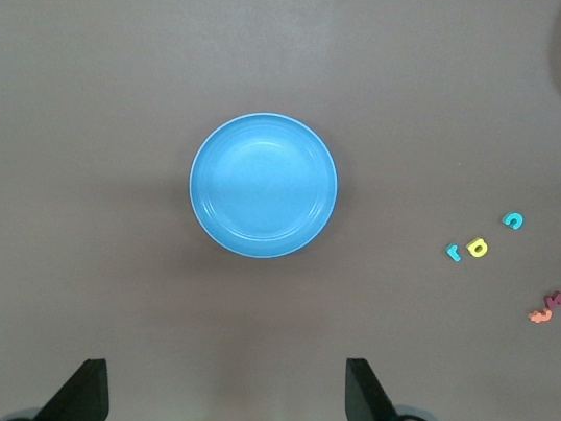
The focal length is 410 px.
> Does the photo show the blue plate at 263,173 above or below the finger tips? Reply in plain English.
The blue plate at 263,173 appears above the finger tips in the photo.
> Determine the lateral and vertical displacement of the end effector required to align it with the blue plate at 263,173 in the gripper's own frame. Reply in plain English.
0.9 inches right and 3.3 inches up to line up with the blue plate at 263,173.
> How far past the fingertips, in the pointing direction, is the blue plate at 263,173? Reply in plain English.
That'd be 15.8 inches.
